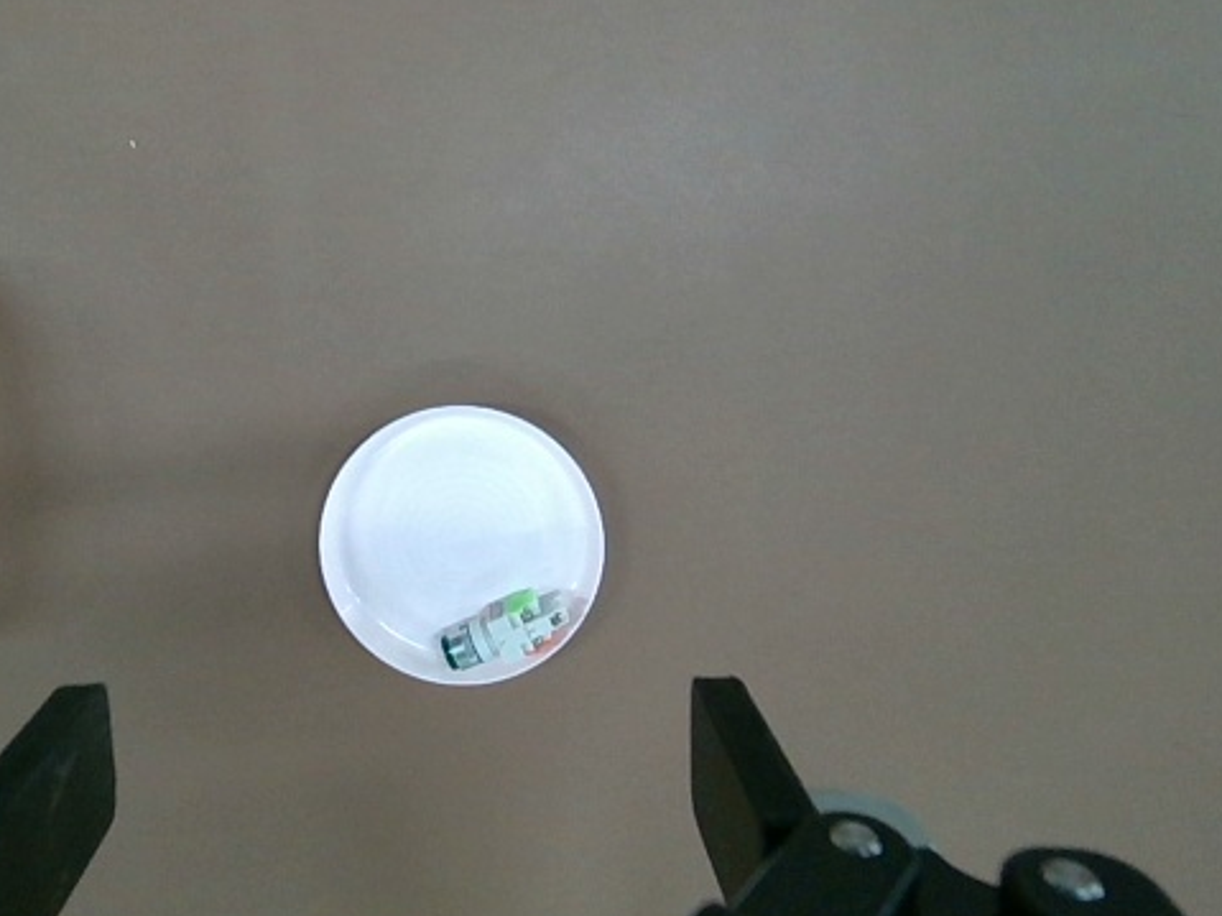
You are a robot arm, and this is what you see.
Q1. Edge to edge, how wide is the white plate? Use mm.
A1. 186 millimetres

